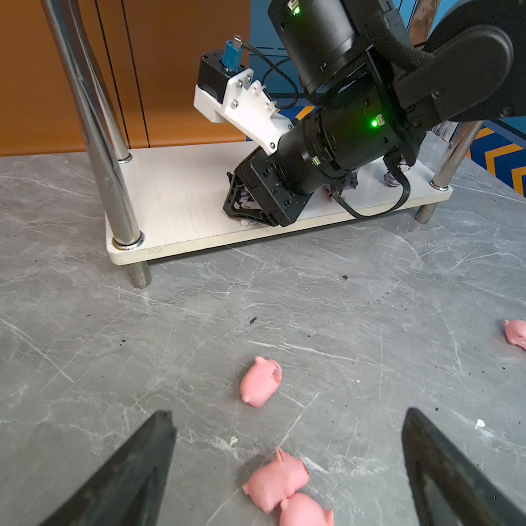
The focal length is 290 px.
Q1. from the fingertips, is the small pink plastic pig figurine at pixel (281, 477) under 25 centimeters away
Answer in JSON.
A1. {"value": true}

